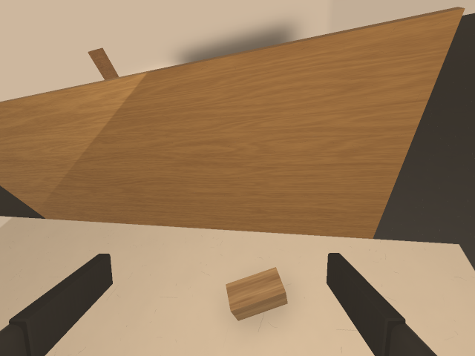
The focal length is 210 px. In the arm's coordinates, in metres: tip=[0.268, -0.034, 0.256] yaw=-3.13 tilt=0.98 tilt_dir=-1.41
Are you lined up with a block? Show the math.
Block: pixel (256, 294)
Where the gripper would land if lowered vertically: (271, 352)
Gap right in the image ~ -0.009 m
Gap up in the image ~ 0.055 m
Image right, in the arm's axes = (cos(yaw), sin(yaw)) = (cos(-3.13), sin(-3.13)) = (-1.000, -0.012)
Image up, in the arm's axes = (-sin(yaw), cos(yaw)) = (0.012, -1.000)
Move = gap right * image right + gap up * image up = -0.009 * (-1.000, -0.012) + 0.055 * (0.012, -1.000) = (0.010, -0.055) m
Goal = tip + move = (0.268, -0.034) + (0.010, -0.055) = (0.278, -0.089) m
Length of the move = sqrt(0.010**2 + (-0.055)**2) = 0.056 m
Lined up (within 0.02 m)? 0.056 >= 0.02, so no
